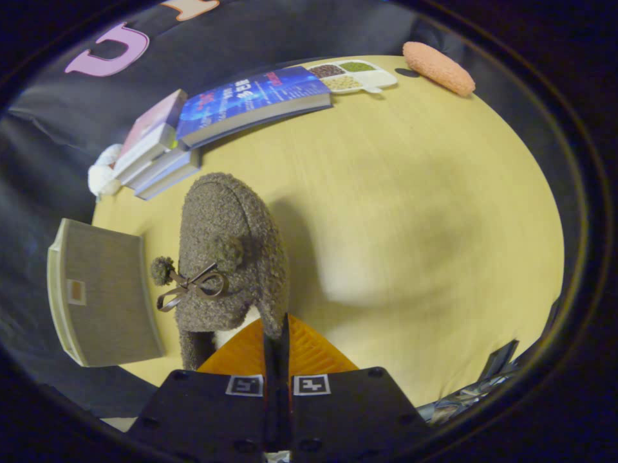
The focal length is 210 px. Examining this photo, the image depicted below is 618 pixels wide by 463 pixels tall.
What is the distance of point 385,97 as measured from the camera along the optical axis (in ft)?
0.904

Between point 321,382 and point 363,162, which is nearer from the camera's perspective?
point 321,382

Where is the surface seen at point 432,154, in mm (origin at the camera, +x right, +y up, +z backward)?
(169, 118, -230)

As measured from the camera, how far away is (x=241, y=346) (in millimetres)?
97

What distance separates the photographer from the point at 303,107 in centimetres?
28.4

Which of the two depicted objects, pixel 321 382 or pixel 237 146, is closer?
pixel 321 382

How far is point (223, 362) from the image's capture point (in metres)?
0.079

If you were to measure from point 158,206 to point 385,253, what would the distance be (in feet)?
1.299

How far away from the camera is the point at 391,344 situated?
0.598 ft

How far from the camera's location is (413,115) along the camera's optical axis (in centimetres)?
25.3

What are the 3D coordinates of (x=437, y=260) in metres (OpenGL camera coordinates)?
(0.140, -0.034, -0.196)

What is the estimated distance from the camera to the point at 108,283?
0.205 meters

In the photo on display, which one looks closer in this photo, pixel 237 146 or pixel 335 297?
pixel 335 297

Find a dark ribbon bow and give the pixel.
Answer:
(193, 286)

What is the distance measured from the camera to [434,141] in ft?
0.768

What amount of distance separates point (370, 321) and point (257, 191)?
0.746 feet

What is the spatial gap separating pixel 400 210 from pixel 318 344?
182 millimetres

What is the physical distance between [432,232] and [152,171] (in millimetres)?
447
